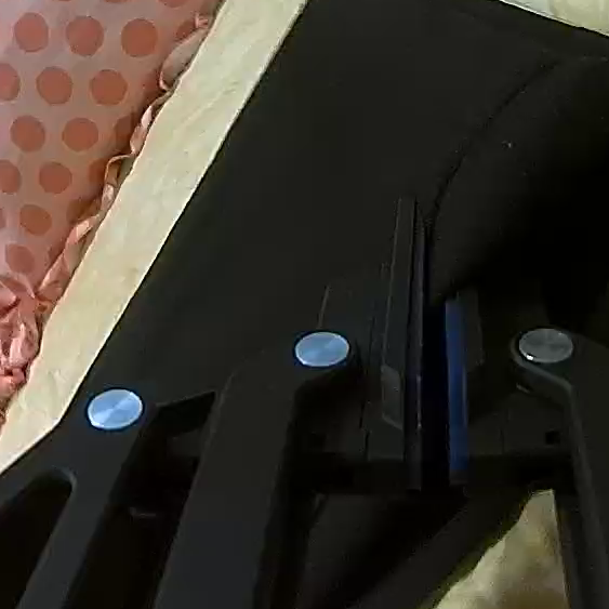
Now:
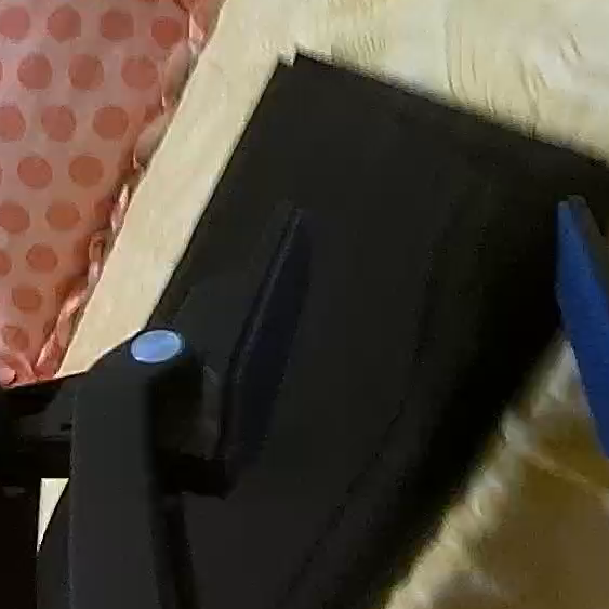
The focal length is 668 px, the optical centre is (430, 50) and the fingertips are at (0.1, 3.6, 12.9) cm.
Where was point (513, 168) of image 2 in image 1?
out of view
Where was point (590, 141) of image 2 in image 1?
out of view
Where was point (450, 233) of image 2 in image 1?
[561, 154]
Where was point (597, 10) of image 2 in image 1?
out of view
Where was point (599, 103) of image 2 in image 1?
out of view
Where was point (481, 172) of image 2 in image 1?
[595, 88]
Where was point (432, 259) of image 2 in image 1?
[536, 183]
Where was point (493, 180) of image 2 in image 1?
out of view
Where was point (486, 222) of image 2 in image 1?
[598, 143]
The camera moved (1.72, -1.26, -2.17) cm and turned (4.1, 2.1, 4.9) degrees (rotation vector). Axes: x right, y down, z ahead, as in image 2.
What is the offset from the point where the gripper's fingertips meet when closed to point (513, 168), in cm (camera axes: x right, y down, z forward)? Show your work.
Same point in image 1: out of view, so can't triangulate
Depth ≈ 13.9 cm
Right of the camera = (x - centre x) * depth / focal length = (513 - 430) * 13.9 / 668 = 1.7 cm
Down from the camera = (y - centre y) * depth / focal length = (168 - 50) * 13.9 / 668 = 2.5 cm
Offset = (right, down, depth) - fingertips = (1.7, 2.5, 13.9) - (0.1, 3.6, 12.9) = (1.6, -1.1, 1.0) cm
Between the fingers? maybe
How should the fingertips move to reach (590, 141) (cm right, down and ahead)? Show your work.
Same point in image 1: out of view, so can't triangulate
Depth ≈ 13.6 cm
Right of the camera = (x - centre x) * depth / focal length = (590 - 430) * 13.6 / 668 = 3.3 cm
Down from the camera = (y - centre y) * depth / focal length = (141 - 50) * 13.6 / 668 = 1.9 cm
Offset = (right, down, depth) - fingertips = (3.3, 1.9, 13.6) - (0.1, 3.6, 12.9) = (3.2, -1.7, 0.7) cm
Between the fingers? maybe
